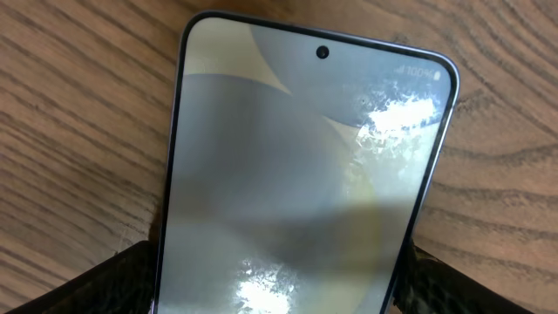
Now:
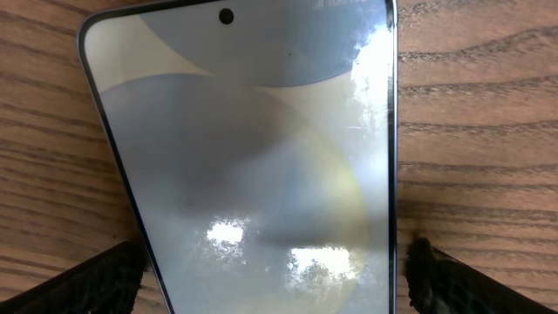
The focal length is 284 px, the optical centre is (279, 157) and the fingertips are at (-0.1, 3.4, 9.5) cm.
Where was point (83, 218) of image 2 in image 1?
[93, 229]
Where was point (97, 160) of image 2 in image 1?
[132, 183]
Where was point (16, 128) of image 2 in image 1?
[68, 133]
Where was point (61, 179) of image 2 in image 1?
[90, 189]
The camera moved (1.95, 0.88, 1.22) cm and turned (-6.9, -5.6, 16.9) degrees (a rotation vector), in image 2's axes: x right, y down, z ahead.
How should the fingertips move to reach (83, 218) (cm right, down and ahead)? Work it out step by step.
Match in image 1: (93, 229)
Lens distortion: small
Corrected for the turn = (93, 229) rotated by (6.9, 5.6, -16.9) degrees = (156, 234)
Shift in x = 156 - 83 = 73 px
Pixels from centre = 156 - 279 = -123 px
Depth = (focal length · move right - pixels from centre · move ahead) / shift = (284 · 1.95 - (-123) · 1.22) / 73 = (553.8 - (-150.06)) / 73 = 703.86 / 73 = 9.6 cm
Right of the camera = (x - centre x) · depth / focal length = (83 - 279) · 9.6 / 284 = -6.6 cm
Down from the camera = (y - centre y) · depth / focal length = (218 - 157) · 9.6 / 284 = 2.1 cm
Offset = (right, down, depth) - fingertips = (-6.6, 2.1, 9.6) - (-0.1, 3.4, 9.5) = (-6.5, -1.3, 0.1) cm
If I closed now, would that point be between the fingertips? no
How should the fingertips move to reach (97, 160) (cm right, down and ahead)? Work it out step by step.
Match in image 1: (132, 183)
Lens distortion: small
Corrected for the turn = (132, 183) rotated by (6.9, 5.6, -16.9) degrees = (175, 184)
Shift in x = 175 - 97 = 78 px
Pixels from centre = 175 - 279 = -104 px
Depth = (focal length · move right - pixels from centre · move ahead) / shift = (284 · 1.95 - (-104) · 1.22) / 78 = (553.8 - (-126.88)) / 78 = 680.68 / 78 = 8.7 cm
Right of the camera = (x - centre x) · depth / focal length = (97 - 279) · 8.7 / 284 = -5.6 cm
Down from the camera = (y - centre y) · depth / focal length = (160 - 157) · 8.7 / 284 = 0.1 cm
Offset = (right, down, depth) - fingertips = (-5.6, 0.1, 8.7) - (-0.1, 3.4, 9.5) = (-5.5, -3.3, -0.8) cm
If I closed now, would that point be between the fingertips? no
